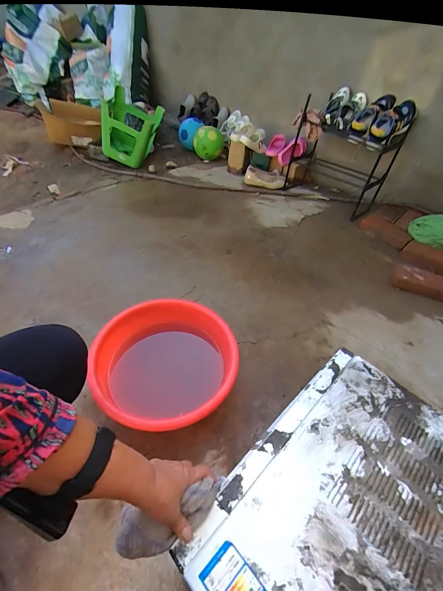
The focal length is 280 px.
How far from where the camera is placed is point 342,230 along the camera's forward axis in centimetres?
138.1

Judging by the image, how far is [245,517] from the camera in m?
0.363

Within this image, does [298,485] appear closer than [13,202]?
Yes

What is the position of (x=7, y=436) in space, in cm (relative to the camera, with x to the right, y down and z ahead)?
(-16.7, 11.0, 21.6)

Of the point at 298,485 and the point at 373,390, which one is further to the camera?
the point at 373,390

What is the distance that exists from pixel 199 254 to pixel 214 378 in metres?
0.539

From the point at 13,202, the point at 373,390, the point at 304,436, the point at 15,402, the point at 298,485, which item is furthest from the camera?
the point at 13,202

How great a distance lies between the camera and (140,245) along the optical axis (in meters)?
1.139

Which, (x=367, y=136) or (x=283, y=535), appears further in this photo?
(x=367, y=136)

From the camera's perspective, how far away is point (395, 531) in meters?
0.362

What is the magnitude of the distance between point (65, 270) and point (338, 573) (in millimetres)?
1017

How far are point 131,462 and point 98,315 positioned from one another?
2.109 ft

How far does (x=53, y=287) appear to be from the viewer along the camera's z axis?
88.2 centimetres

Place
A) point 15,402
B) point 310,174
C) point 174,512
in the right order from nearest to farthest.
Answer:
1. point 15,402
2. point 174,512
3. point 310,174

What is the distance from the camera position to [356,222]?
141.1cm

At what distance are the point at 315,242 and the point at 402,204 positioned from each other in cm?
62.4

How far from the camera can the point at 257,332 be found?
2.907ft

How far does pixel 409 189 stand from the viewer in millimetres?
1442

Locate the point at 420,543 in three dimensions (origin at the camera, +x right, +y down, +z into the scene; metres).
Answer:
(0.255, 0.318, 0.355)

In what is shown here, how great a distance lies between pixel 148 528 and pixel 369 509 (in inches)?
11.54

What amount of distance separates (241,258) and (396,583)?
3.126 feet

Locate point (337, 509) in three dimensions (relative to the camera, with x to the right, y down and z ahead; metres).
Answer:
(0.157, 0.289, 0.374)

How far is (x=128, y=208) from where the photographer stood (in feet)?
4.452
